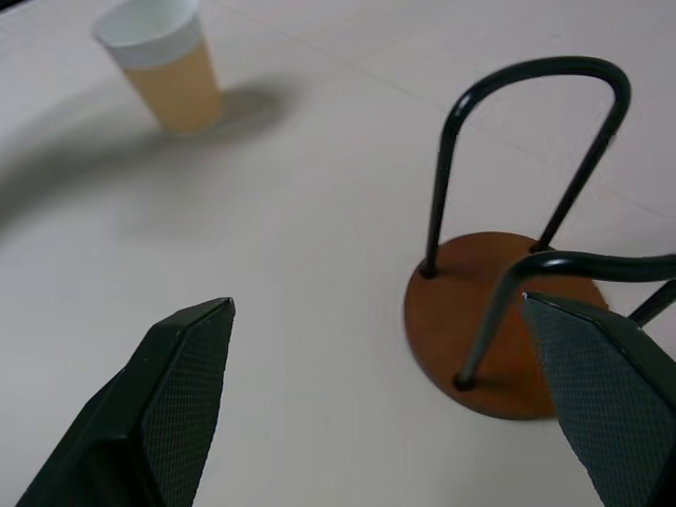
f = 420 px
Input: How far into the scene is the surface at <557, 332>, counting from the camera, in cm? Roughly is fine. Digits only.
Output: 9
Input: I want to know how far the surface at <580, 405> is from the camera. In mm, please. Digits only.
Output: 80
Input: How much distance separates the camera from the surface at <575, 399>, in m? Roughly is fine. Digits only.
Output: 0.08
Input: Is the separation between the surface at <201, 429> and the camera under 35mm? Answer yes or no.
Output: no
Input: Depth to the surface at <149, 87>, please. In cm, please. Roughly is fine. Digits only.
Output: 33
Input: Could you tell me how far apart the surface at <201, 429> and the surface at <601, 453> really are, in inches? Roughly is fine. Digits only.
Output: 3
